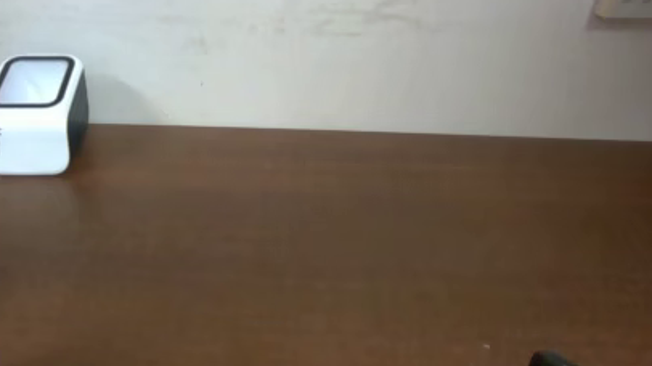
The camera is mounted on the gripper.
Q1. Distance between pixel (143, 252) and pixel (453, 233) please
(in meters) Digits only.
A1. 0.259

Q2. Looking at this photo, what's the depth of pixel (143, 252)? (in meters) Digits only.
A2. 0.396

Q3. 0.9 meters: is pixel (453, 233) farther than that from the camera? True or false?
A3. False

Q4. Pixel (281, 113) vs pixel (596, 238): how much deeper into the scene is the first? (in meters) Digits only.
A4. 0.146

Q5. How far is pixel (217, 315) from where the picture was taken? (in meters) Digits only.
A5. 0.345

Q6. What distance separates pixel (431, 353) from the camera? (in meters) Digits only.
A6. 0.336

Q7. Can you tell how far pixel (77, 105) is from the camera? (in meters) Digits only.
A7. 0.518

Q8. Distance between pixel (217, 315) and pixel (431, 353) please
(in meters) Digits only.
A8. 0.139

